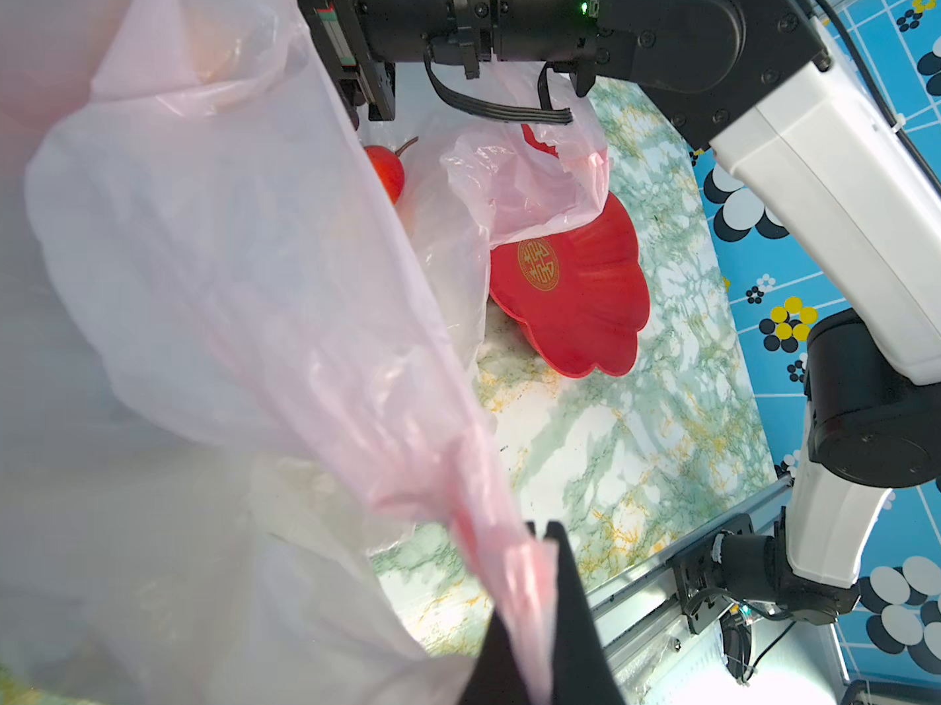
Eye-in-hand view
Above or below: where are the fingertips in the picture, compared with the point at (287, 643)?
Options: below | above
above
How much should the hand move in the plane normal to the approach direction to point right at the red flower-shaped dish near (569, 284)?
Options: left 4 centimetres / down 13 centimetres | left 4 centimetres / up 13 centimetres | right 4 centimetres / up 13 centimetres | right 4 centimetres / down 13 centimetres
right 4 centimetres / down 13 centimetres
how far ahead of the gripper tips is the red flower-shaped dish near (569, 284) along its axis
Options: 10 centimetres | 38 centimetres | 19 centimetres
38 centimetres
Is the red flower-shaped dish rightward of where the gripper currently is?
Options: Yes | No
Yes
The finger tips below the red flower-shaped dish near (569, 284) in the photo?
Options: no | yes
yes
